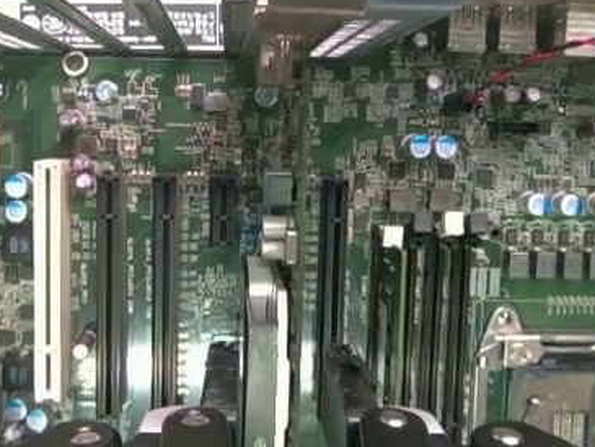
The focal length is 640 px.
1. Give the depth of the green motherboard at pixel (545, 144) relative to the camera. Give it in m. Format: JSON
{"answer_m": 0.246}
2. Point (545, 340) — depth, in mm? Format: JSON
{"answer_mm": 255}
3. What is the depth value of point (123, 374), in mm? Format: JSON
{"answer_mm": 240}
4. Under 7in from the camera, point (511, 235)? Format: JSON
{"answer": false}
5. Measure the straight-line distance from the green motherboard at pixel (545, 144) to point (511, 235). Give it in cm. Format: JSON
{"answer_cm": 3.7}
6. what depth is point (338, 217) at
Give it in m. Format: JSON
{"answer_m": 0.237}
